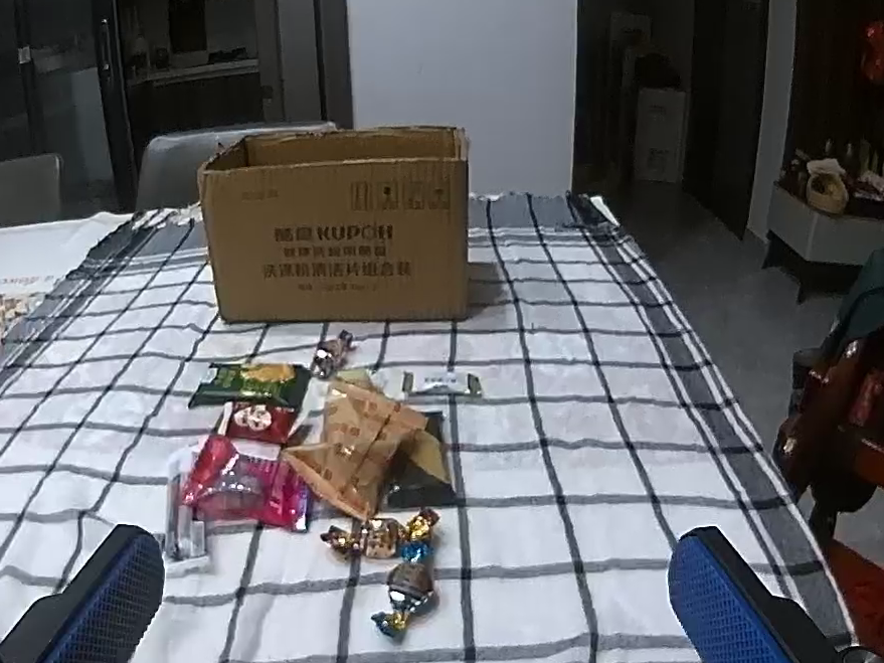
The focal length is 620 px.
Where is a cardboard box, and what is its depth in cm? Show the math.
Pixel: (354, 221)
Endpoints: (206, 226), (465, 222)
Size in pixels = sqrt((465 - 206)^2 + (226 - 222)^2) = 259 px
Actual size ≈ 22.7 cm
Depth = focal length * actual size / size in pixels = 620 * 22.7 / 259 = 54.3 cm
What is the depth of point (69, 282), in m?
0.69
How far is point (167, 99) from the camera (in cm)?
338.2
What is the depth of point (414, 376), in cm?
48.2
